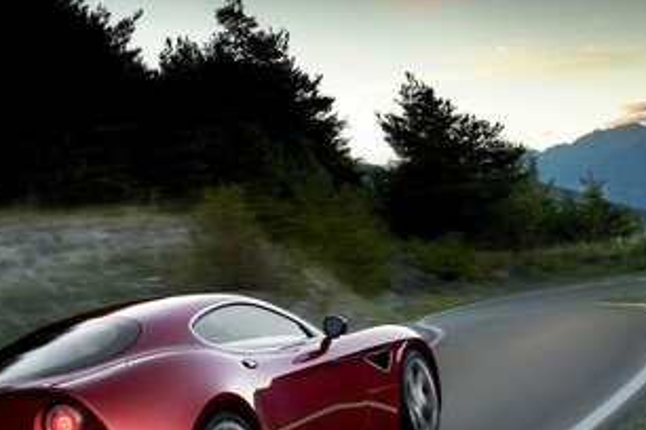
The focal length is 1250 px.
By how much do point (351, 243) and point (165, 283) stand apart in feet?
32.4

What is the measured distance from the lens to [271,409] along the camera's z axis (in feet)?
20.7

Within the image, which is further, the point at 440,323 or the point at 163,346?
the point at 440,323

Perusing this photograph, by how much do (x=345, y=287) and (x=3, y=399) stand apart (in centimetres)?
1879

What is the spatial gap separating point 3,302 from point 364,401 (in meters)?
6.56

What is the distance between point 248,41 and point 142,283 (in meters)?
50.6

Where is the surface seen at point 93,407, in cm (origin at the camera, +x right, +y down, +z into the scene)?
(-98, 82, 531)

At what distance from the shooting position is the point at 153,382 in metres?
5.61

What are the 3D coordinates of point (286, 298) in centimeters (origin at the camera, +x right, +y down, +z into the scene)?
(-57, 129, 1918)

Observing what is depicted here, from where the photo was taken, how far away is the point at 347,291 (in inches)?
922

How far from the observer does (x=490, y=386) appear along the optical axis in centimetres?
1135

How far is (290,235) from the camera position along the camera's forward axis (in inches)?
909

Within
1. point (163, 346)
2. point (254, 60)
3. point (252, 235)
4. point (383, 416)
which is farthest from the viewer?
point (254, 60)

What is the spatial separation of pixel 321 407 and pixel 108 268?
927 cm

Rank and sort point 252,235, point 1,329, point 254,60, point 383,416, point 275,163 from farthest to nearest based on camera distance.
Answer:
point 254,60
point 275,163
point 252,235
point 1,329
point 383,416

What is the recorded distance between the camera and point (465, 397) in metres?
10.7

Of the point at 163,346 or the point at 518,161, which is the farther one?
the point at 518,161

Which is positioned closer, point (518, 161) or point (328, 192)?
point (328, 192)

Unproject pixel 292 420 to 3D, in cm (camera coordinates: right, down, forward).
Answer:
(-16, 108, 651)

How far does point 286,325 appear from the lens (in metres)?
7.20

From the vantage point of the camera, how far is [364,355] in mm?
7539

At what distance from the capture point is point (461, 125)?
67647 millimetres

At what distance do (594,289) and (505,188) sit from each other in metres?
32.0
